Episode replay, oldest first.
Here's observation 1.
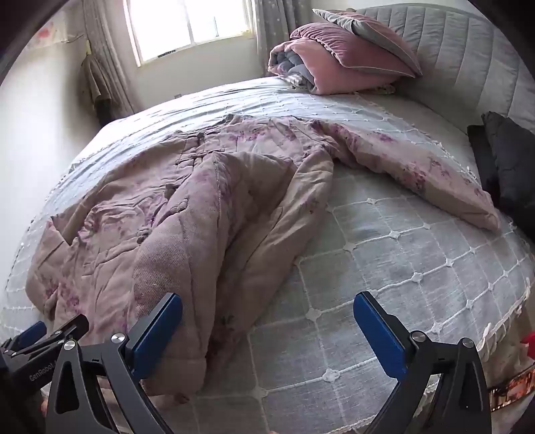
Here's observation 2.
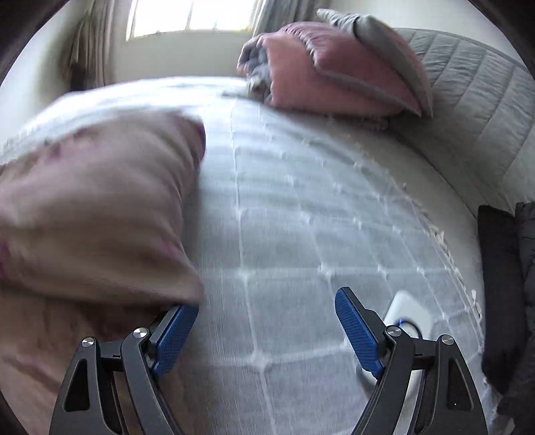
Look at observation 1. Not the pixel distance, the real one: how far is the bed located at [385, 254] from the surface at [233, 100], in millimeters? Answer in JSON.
{"result_mm": 918}
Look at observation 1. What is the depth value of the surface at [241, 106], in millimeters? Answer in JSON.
{"result_mm": 705}
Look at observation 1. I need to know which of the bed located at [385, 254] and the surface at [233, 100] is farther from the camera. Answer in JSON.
{"result": "surface at [233, 100]"}
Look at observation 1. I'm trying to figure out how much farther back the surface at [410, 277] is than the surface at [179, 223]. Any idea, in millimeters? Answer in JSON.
{"result_mm": 58}
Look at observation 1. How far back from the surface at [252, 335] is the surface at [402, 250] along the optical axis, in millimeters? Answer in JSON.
{"result_mm": 35}
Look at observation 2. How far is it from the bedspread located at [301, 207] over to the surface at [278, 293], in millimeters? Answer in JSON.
{"result_mm": 109}
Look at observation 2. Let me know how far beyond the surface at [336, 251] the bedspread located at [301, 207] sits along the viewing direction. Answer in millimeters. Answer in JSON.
{"result_mm": 33}
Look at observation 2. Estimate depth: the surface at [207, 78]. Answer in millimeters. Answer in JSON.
{"result_mm": 863}
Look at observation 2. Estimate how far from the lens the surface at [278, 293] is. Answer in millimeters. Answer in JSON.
{"result_mm": 153}
